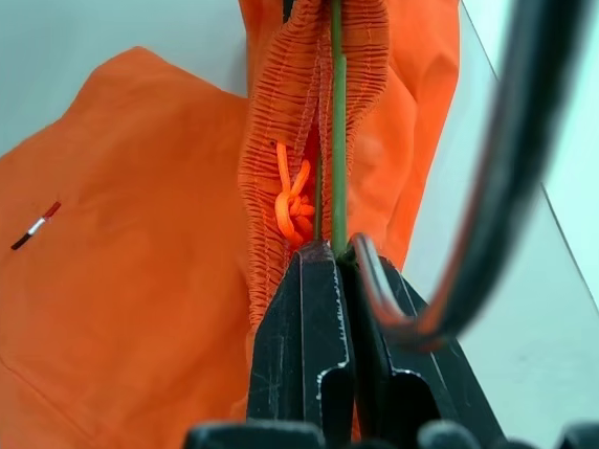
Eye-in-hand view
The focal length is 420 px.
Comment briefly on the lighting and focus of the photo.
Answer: Brightly lit, with the closest parts blurry
Estimate depth: the spot at (130, 77). Don't use digits.
Answer: twenty-eight centimetres
Identify whichever of the spot at (110, 99) and the spot at (70, 278) lies farther from the camera.
Answer: the spot at (110, 99)
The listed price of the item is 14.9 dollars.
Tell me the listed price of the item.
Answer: The listed price is 14.9 dollars.
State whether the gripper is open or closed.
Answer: Closed or nearly closed
I'd like the distance from the camera to the spot at (45, 206). Don't use digits.
Answer: twenty-four centimetres
Find the depth of the knotted drawstring seen at (289, 206). Don't use digits.
Answer: twelve centimetres
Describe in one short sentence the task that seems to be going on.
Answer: The gripper seems to be handling an orange garment near its gathered elastic waistband.
